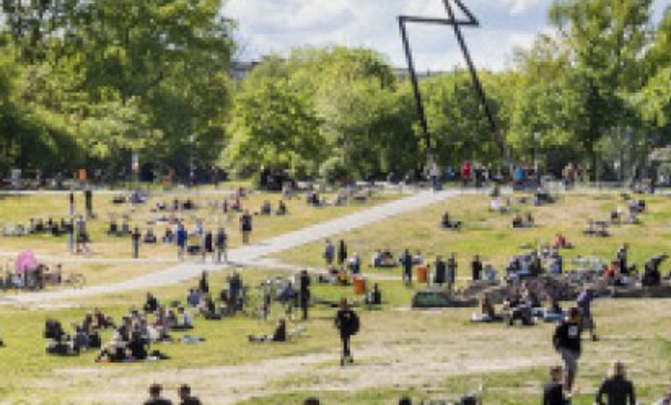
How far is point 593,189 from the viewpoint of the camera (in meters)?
75.1

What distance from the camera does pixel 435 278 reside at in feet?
170

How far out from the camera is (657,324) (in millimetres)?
38061

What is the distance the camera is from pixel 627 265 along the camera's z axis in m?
49.1

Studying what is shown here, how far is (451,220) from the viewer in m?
67.5

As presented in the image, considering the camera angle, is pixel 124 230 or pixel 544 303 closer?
pixel 544 303

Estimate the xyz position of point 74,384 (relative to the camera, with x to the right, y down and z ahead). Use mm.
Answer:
(-5478, 3835, 28900)

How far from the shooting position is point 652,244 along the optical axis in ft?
195

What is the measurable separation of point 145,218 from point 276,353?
4121cm

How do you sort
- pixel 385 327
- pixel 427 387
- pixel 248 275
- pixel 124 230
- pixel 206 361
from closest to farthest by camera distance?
pixel 427 387 < pixel 206 361 < pixel 385 327 < pixel 248 275 < pixel 124 230

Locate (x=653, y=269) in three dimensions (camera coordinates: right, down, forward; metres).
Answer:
(9.88, 2.06, 44.90)

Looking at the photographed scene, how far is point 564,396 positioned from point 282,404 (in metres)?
5.32

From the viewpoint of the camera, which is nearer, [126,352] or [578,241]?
[126,352]

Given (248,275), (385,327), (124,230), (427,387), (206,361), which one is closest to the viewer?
(427,387)

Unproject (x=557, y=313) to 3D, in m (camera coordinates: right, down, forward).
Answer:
(6.19, 3.10, 40.14)

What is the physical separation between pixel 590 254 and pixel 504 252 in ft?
12.4

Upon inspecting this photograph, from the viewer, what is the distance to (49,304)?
46749mm

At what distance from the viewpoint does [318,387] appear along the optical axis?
88.3ft

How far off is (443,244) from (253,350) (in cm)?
2889

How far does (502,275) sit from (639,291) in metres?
7.84

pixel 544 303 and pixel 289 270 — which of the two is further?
pixel 289 270

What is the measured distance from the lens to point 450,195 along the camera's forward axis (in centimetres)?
7706

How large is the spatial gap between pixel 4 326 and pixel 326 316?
32.8 ft
